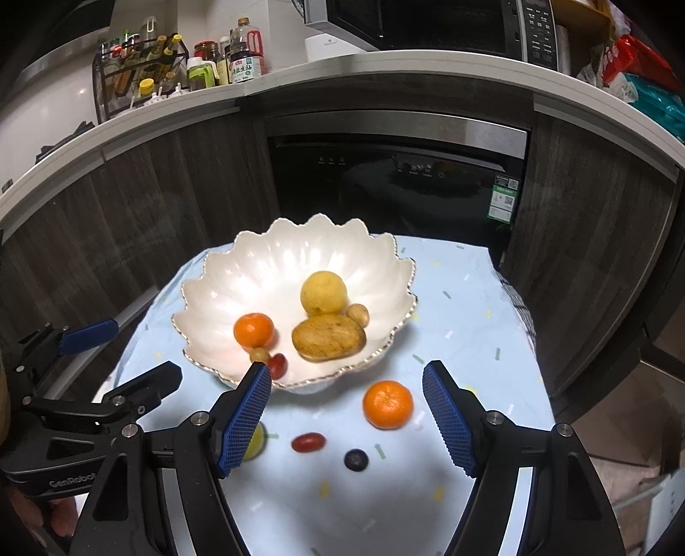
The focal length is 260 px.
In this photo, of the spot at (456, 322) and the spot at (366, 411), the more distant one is the spot at (456, 322).
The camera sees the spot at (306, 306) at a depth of 29.1 cm.
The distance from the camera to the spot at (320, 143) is 51.0 cm.
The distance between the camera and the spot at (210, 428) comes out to 6.8 cm.
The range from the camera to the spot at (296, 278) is 38.1 cm.
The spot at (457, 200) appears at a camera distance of 43.4 cm.
